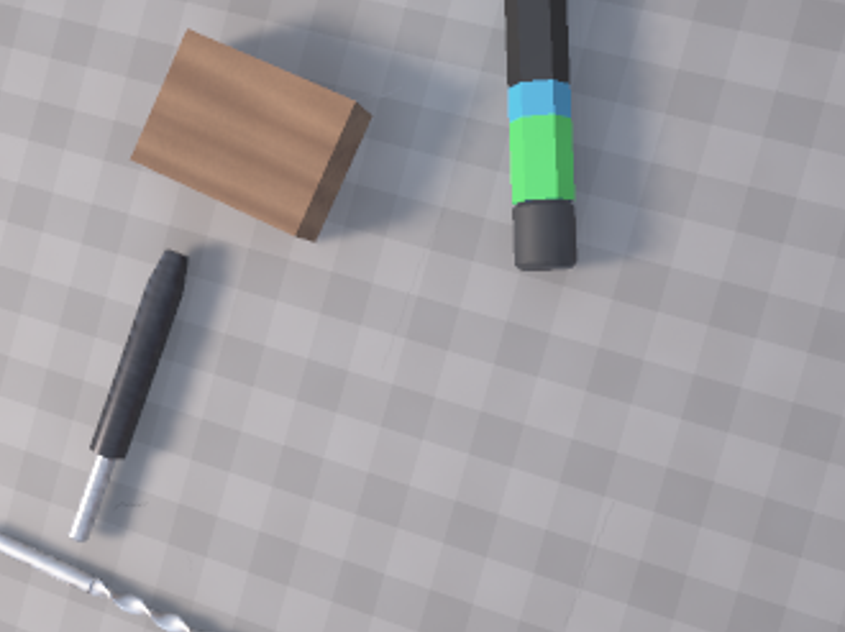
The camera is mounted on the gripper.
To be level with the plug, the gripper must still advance 4 inches.
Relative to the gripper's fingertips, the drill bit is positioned 3 inches to the left, 3 inches down and 4 inches forward.
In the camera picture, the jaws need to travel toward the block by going up.
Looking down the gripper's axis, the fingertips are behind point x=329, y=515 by 4 inches.
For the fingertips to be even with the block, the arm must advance 4 inches.
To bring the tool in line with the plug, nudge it left.
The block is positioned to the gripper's left.
